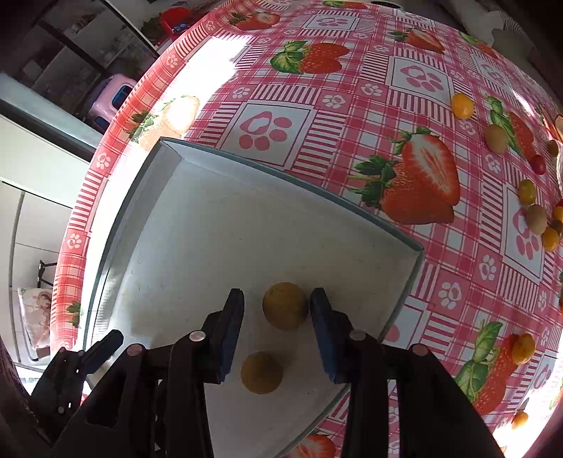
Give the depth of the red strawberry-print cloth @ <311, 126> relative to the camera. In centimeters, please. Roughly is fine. 15 cm.
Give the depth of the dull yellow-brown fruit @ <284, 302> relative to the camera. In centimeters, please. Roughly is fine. 11 cm.
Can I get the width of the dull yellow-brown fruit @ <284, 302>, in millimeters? 24 mm.
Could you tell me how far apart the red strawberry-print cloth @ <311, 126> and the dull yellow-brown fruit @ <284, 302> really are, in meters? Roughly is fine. 0.13 m.
